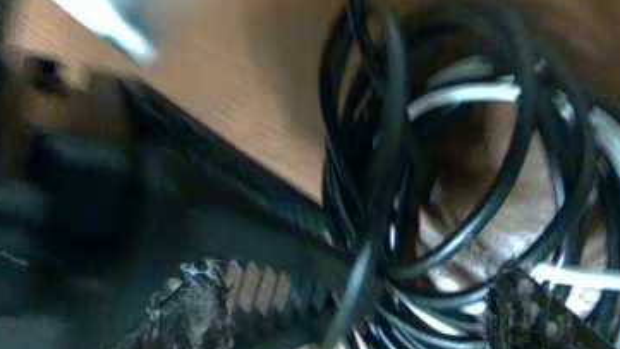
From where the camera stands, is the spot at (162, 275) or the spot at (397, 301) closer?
The spot at (162, 275).
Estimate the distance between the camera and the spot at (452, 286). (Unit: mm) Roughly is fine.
197mm.
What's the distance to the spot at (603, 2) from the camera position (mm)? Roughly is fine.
162mm.
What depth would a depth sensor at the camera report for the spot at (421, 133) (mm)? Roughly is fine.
194mm.
